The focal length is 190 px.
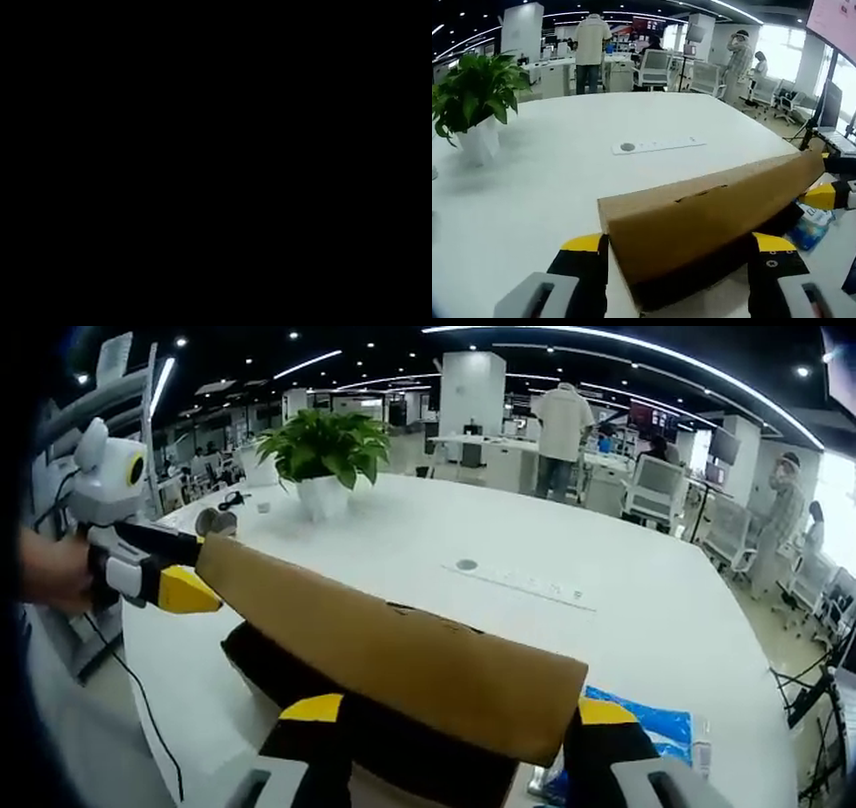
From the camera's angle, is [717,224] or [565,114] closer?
[717,224]

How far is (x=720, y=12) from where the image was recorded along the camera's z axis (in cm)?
401.0

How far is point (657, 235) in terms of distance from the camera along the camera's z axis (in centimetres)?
9.2

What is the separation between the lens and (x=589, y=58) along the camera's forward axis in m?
2.17

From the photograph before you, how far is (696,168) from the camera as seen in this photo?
0.45 metres

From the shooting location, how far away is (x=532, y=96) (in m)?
3.19

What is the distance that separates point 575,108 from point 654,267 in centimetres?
78.6

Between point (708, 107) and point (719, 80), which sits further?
point (719, 80)

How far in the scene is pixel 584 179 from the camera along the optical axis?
400 millimetres

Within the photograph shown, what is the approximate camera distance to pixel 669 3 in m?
4.32

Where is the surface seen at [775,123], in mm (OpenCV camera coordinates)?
(2757, -769, 3145)

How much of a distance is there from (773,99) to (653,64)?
2.59 metres

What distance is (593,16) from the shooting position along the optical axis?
187.6 cm

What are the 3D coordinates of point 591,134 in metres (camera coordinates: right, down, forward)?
(-0.166, -0.075, 0.566)

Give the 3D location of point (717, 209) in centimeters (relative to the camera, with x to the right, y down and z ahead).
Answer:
(4.4, 3.1, 10.2)

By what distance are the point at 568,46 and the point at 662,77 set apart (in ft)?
11.56

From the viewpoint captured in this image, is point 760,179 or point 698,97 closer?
point 760,179

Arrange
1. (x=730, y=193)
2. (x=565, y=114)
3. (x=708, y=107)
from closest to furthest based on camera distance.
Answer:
(x=730, y=193) → (x=565, y=114) → (x=708, y=107)

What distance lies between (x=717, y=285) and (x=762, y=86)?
3933 millimetres

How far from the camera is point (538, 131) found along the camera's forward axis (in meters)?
0.57

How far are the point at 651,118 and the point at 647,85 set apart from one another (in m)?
2.02

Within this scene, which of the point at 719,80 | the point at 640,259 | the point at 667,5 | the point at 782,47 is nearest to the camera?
the point at 640,259

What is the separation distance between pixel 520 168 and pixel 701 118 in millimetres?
692
